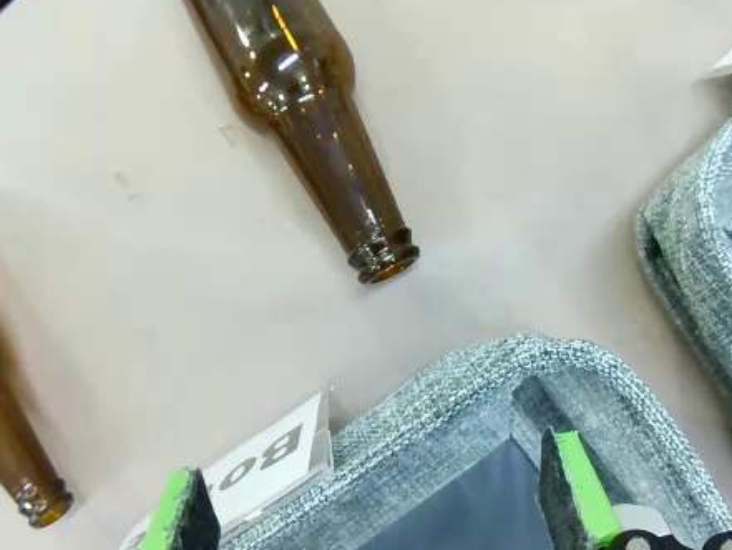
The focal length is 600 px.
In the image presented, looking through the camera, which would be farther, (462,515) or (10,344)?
(10,344)

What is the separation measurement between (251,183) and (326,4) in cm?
9.4

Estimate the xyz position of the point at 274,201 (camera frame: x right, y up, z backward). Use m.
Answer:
(-0.039, 0.032, -0.257)

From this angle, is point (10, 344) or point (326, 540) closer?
point (326, 540)

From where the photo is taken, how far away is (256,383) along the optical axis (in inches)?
9.86

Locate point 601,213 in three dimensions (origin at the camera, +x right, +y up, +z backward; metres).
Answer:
(0.101, 0.027, -0.244)

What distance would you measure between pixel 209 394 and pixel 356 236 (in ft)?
0.323

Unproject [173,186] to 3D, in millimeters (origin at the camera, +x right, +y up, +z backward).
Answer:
(-87, 41, -263)

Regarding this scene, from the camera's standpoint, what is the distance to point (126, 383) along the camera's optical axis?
10.10 inches

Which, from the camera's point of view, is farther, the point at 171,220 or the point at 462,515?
the point at 171,220

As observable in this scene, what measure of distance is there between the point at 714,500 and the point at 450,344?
0.123 meters

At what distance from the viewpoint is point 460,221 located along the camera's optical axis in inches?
9.85

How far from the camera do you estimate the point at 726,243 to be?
0.156 metres

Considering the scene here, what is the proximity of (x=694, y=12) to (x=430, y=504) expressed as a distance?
263 millimetres

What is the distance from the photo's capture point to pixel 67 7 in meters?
0.281

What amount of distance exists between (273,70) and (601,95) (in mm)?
144

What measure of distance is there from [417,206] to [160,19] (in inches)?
6.35

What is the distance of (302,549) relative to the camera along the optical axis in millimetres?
236

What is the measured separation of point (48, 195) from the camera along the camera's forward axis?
0.885 feet

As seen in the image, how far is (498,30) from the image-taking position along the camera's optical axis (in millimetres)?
257

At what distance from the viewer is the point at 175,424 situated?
0.828ft
